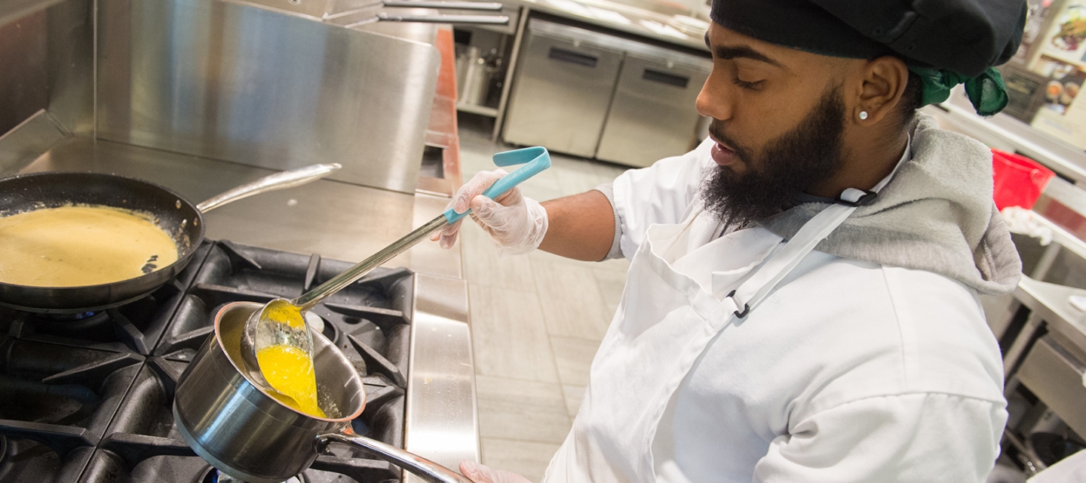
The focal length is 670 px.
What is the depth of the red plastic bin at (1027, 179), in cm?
255.9
